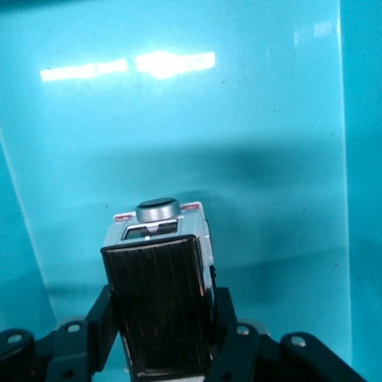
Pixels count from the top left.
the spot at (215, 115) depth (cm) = 19
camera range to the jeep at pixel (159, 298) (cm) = 14
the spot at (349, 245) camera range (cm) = 22
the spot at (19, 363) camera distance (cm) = 10
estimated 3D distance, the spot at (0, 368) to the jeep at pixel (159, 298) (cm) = 7
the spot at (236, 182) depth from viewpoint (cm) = 21
